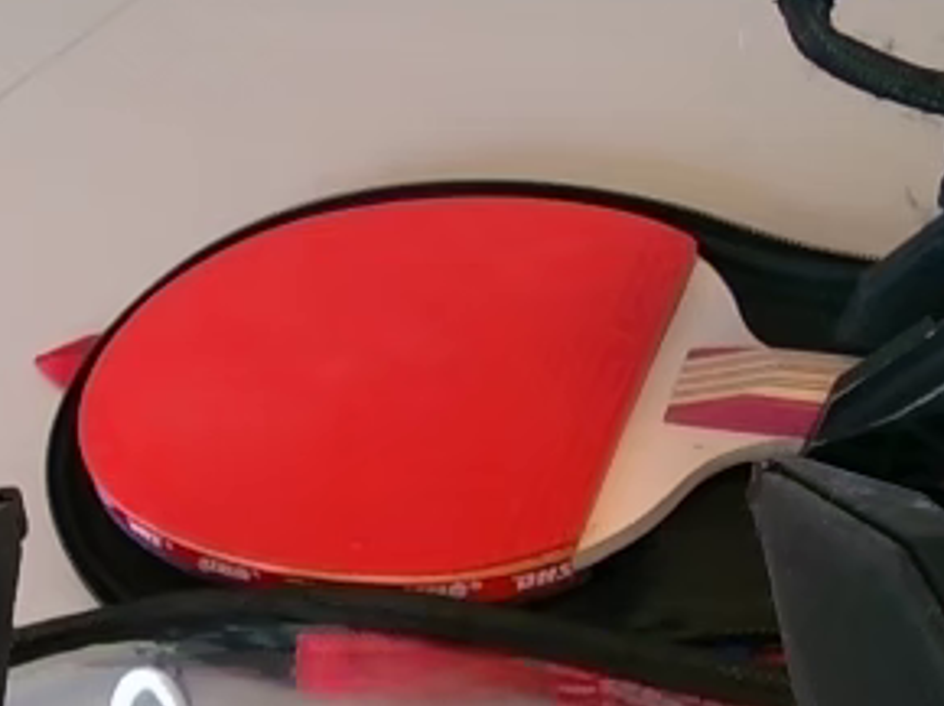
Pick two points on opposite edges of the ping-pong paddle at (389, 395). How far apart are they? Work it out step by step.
Actual size ≈ 17.2 cm
Opposite edges: (83, 395), (825, 395)
Apparent size = 825 - 83 = 742 px
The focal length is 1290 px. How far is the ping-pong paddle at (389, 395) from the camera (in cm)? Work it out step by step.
Depth = focal length × actual size / apparent size = 1290 × 17.2 / 742 = 29.9 cm
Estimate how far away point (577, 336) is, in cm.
29.8
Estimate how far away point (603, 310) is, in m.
0.302
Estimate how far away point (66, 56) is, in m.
0.511
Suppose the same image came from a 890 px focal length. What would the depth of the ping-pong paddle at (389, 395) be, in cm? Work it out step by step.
Depth = focal length × actual size / apparent size = 890 × 17.2 / 742 = 20.6 cm
